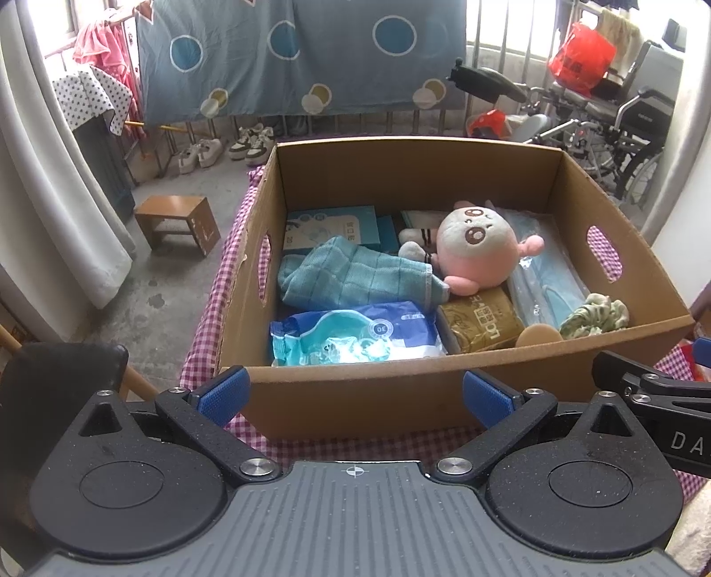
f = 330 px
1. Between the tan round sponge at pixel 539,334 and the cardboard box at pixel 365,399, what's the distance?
18.7 cm
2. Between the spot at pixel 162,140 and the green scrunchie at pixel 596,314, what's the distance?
212.8 cm
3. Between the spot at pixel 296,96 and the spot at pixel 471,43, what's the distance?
92.4 cm
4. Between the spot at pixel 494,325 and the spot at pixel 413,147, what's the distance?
22.1 cm
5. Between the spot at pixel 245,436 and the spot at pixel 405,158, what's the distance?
33.9 cm
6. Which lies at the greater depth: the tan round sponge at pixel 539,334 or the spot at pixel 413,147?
the spot at pixel 413,147
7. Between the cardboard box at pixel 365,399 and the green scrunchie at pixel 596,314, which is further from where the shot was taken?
the green scrunchie
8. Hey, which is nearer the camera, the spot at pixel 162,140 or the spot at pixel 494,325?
the spot at pixel 494,325
